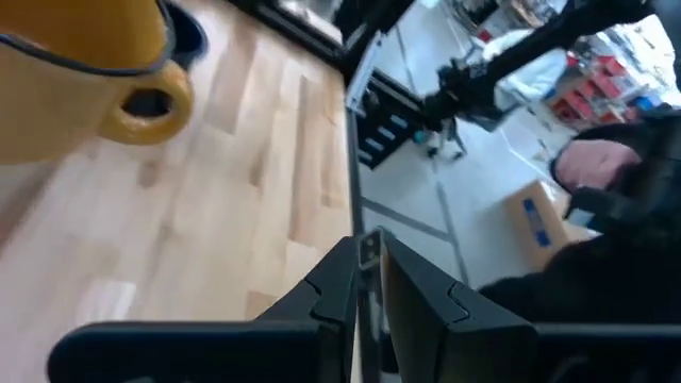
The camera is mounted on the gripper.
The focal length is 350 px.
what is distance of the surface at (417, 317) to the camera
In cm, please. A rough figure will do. Roughly 7 centimeters
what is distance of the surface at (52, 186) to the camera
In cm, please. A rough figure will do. Roughly 28 centimeters
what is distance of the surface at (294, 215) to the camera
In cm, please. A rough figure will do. Roughly 42 centimeters
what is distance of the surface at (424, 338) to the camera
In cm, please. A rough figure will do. Roughly 7 centimeters
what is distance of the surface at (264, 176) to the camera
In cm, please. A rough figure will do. Roughly 43 centimeters
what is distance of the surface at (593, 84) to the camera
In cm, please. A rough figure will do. Roughly 447 centimeters
